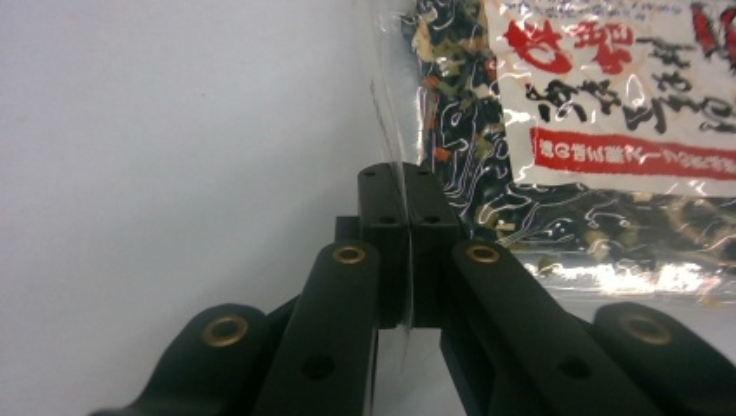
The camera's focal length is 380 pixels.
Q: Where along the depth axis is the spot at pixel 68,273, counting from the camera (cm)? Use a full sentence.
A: In this image, the depth of the spot at pixel 68,273 is roughly 9.9 centimeters.
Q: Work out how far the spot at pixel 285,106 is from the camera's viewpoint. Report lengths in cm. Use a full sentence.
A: The depth of the spot at pixel 285,106 is 12.9 centimeters.
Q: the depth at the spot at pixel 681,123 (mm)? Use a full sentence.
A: The range from the camera to the spot at pixel 681,123 is 124 millimeters.
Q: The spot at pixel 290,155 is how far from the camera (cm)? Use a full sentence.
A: The range from the camera to the spot at pixel 290,155 is 12.2 centimeters.
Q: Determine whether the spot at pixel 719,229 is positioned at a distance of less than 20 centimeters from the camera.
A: Yes.
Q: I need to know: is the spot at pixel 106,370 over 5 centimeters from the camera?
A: Yes.
